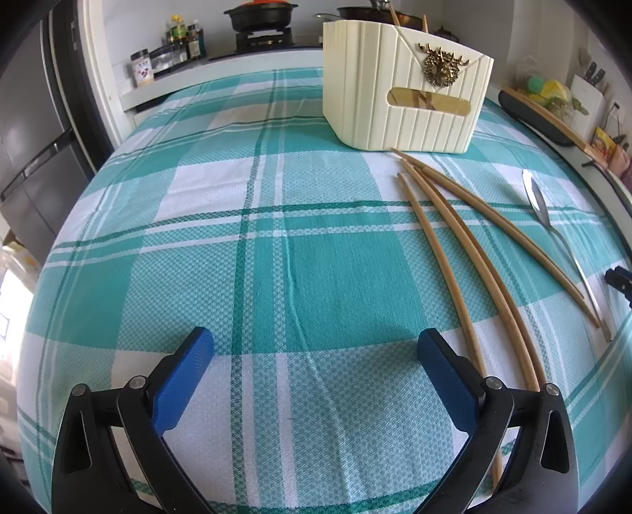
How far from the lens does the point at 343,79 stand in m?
0.171

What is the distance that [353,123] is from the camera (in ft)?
0.634

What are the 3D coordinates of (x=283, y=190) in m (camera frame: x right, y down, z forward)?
(-0.022, -0.053, 0.175)

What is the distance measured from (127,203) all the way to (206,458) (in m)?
0.219

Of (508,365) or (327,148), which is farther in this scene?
(327,148)

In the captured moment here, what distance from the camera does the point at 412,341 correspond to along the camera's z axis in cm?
11.0

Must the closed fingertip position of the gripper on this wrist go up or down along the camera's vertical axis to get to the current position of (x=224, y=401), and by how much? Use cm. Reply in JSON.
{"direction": "down", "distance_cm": 2.9}

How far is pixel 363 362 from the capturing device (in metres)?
0.105

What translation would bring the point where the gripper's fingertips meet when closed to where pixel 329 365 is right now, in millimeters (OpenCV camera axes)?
(8, 12, -26)

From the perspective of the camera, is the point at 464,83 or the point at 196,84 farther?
the point at 196,84

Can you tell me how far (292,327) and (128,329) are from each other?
0.326 ft

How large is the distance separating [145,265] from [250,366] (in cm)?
10.2

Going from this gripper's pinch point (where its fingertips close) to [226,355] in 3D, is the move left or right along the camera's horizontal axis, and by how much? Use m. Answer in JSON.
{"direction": "left", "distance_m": 0.042}

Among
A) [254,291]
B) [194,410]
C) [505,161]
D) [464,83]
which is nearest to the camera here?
[194,410]

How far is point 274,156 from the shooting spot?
206mm

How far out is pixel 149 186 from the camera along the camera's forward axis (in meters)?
0.190

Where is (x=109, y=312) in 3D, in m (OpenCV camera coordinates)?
(-0.133, 0.033, 0.115)

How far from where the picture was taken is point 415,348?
108 millimetres

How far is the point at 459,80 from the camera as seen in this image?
0.147m

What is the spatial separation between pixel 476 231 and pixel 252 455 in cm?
19.7

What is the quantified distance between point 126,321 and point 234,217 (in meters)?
0.101

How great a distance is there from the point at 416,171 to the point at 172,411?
22.6 cm

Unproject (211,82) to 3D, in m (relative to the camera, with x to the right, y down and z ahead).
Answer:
(-0.247, -0.434, 0.434)

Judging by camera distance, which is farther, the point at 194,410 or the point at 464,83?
the point at 464,83

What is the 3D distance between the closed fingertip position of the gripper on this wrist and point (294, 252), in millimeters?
43

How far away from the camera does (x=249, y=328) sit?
114mm

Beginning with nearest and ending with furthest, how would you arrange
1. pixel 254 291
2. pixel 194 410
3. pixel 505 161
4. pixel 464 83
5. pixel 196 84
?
pixel 194 410 < pixel 254 291 < pixel 464 83 < pixel 505 161 < pixel 196 84
